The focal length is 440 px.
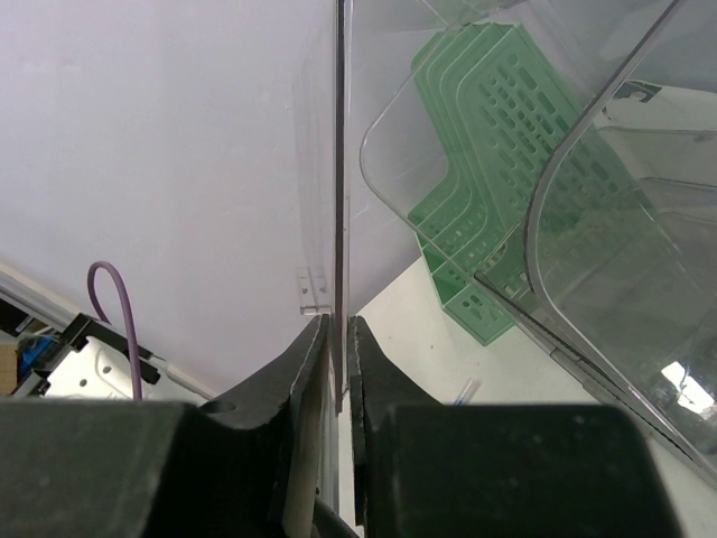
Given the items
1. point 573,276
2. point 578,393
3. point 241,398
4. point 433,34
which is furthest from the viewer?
point 433,34

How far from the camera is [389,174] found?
2.699 ft

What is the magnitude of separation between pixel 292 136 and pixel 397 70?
211 millimetres

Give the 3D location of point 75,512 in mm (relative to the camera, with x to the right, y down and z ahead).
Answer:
(-19, 16, 29)

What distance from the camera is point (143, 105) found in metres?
0.737

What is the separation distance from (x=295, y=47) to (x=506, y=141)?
43.4 cm

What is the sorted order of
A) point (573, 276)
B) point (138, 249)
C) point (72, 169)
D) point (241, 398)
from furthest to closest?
1. point (138, 249)
2. point (72, 169)
3. point (573, 276)
4. point (241, 398)

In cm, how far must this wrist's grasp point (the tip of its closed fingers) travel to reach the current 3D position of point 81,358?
36.0

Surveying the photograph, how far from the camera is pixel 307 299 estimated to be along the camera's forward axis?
0.943m

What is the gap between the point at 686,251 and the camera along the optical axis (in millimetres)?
429

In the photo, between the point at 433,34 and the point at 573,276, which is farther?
the point at 433,34

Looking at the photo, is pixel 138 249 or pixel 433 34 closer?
pixel 433 34

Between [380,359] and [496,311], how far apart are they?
1.576ft

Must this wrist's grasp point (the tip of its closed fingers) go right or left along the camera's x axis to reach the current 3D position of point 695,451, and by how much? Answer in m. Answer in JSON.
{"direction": "right", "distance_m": 0.259}

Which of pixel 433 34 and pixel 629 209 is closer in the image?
pixel 629 209

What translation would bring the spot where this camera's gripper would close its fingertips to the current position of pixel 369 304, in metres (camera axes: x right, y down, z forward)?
(0.028, 0.043, 0.774)

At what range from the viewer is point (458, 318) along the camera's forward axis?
555 millimetres

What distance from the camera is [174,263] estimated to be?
88.2 centimetres

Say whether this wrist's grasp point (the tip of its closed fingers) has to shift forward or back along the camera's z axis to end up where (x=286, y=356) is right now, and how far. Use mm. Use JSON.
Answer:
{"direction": "back", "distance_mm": 47}

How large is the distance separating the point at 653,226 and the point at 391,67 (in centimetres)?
47.7

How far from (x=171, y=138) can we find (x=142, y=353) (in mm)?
441

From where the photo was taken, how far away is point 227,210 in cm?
83.6

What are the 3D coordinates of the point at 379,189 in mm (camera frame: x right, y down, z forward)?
(39, -163, 836)

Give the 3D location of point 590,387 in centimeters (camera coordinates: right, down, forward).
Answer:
(22.8, 10.9, 42.8)

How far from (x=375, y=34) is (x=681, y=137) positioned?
466mm

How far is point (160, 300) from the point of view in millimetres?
922

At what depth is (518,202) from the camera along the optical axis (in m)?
0.479
